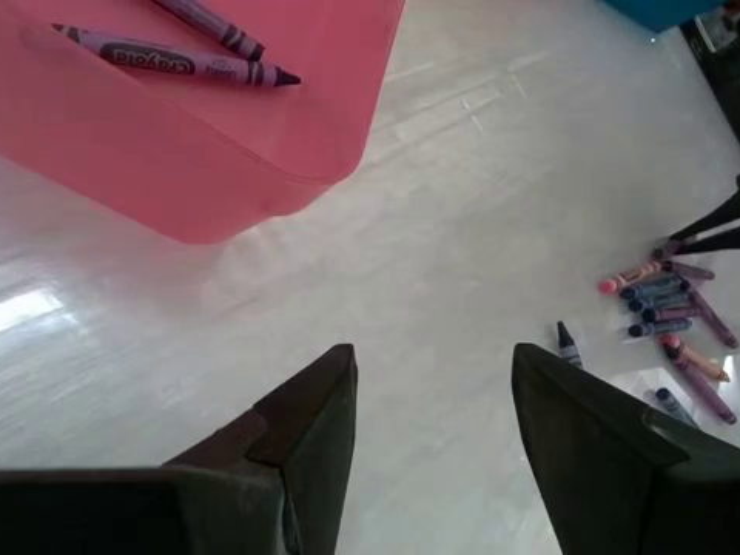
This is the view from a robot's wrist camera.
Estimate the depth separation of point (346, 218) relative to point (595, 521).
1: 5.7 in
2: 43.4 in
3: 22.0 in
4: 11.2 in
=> 1
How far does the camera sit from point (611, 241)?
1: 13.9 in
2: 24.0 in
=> 1
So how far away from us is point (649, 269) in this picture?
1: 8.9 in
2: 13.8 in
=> 2
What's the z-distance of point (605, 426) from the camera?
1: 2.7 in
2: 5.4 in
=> 1
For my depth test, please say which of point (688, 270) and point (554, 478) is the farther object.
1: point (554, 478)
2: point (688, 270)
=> 2
